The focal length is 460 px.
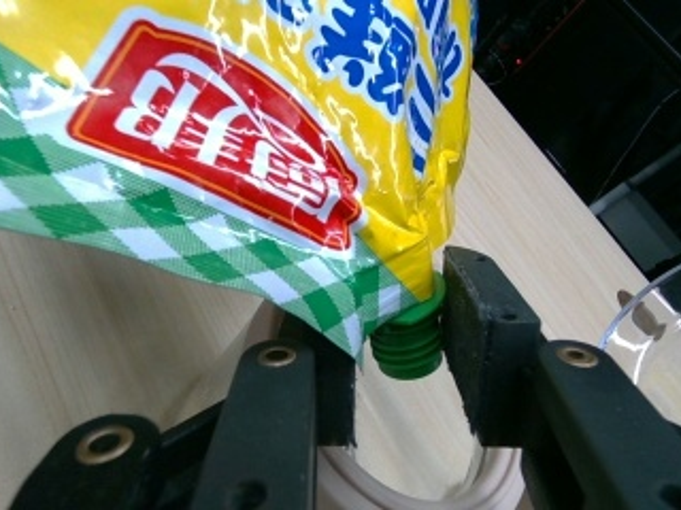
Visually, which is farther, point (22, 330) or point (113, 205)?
point (22, 330)

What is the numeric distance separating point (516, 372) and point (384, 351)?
0.028 metres

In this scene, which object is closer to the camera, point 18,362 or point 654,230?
point 18,362

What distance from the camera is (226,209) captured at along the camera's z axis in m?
0.062

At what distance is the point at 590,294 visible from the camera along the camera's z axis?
0.393 metres

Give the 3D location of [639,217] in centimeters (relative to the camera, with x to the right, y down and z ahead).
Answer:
(96.8, -12.1, 145.0)

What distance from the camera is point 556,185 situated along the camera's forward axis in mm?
494

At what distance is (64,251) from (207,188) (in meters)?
0.156

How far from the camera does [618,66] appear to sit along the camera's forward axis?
156.3 centimetres

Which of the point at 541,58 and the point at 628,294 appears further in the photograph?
the point at 541,58

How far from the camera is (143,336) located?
0.183 meters

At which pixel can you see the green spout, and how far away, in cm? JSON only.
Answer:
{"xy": [409, 332], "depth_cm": 9.2}

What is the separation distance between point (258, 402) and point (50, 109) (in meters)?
0.043

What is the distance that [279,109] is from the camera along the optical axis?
6.6cm

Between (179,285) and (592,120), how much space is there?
1.883m

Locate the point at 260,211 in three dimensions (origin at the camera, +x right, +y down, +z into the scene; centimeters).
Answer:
(-1.1, -0.6, 6.4)

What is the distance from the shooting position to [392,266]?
0.259ft

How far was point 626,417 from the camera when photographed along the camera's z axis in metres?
0.058
